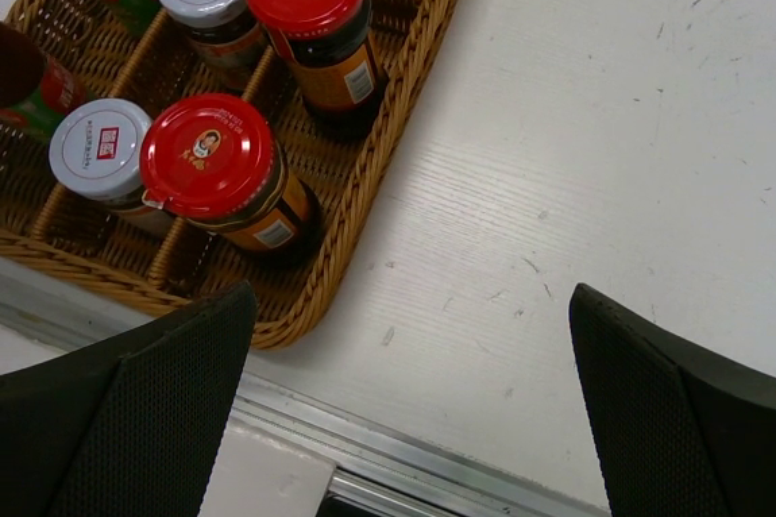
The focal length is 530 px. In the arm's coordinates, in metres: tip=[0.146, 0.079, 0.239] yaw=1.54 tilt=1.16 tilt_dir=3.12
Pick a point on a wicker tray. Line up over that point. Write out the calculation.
Wicker tray: pixel (58, 234)
Going straight down, the gripper lands at: (430, 347)
Gap right in the picture ≈ -0.247 m
Gap up in the picture ≈ 0.068 m
Picture right, in the arm's axes = (cos(yaw), sin(yaw)) = (cos(1.54), sin(1.54)) = (0.031, 1.000)
Picture up, in the arm's axes = (-sin(yaw), cos(yaw)) = (-1.000, 0.031)
Move = gap right · picture right + gap up · picture up = -0.247 · (0.031, 1.000) + 0.068 · (-1.000, 0.031) = (-0.076, -0.245) m
New position = tip + move = (0.146, 0.079) + (-0.076, -0.245) = (0.070, -0.166) m
Length of the move = √((-0.076)² + (-0.245)²) = 0.257 m
Lined up before moving (within 0.02 m)? 0.257 ≥ 0.02, so no
